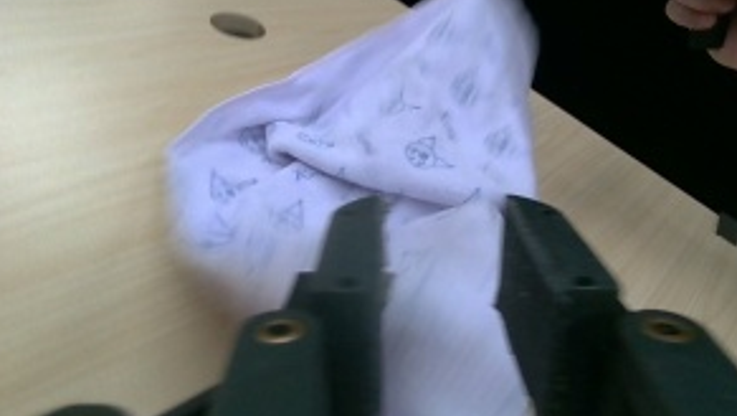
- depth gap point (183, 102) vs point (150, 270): 4.4 in
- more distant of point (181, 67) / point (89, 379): Point (181, 67)
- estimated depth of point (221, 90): 16.5 in
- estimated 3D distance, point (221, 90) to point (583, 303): 15.2 in
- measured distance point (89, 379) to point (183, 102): 8.6 in
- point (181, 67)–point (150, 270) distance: 8.0 in
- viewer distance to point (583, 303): 2.9 in
